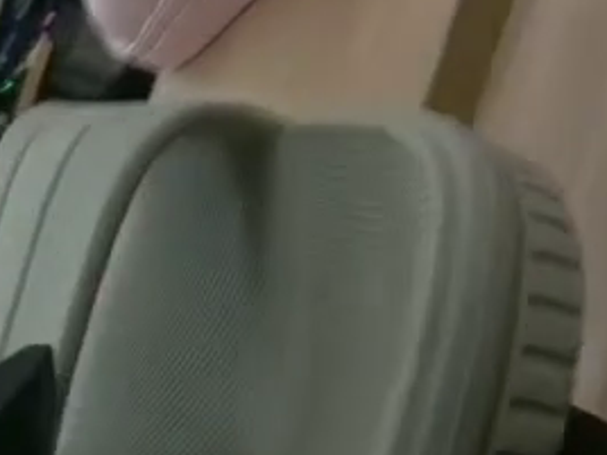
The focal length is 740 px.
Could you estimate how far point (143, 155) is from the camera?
4.2 inches
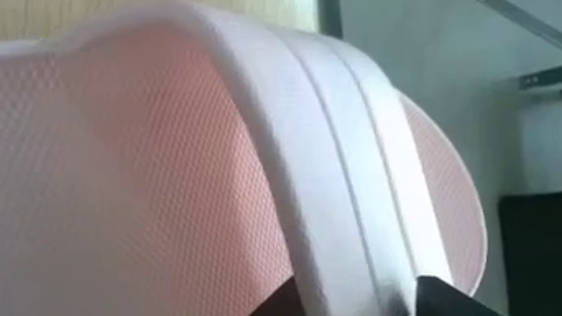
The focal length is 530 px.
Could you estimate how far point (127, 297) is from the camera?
4.8 inches
